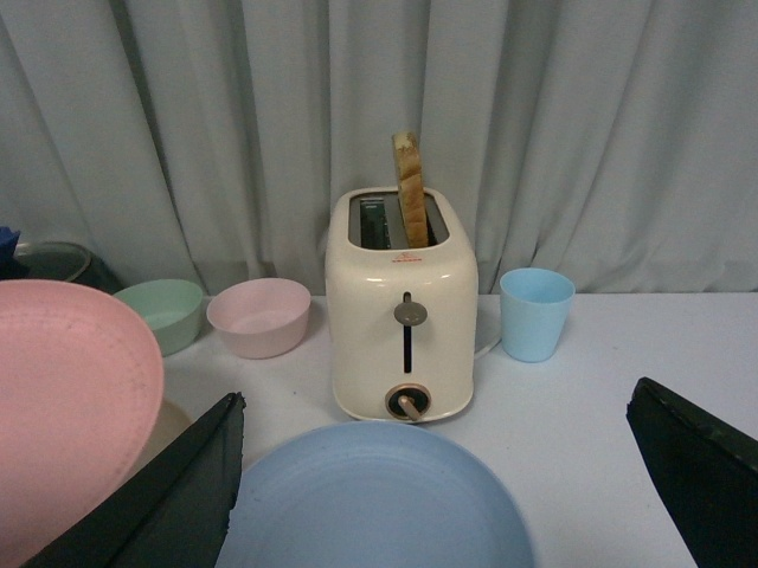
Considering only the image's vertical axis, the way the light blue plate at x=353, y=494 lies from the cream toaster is down.
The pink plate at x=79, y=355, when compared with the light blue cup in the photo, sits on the left.
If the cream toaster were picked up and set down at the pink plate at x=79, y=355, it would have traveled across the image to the left.
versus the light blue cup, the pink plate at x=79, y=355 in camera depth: closer
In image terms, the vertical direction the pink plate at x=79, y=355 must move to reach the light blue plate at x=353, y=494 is down.
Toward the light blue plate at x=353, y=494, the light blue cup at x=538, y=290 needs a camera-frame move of 195 mm left, 158 mm down and 153 mm back.
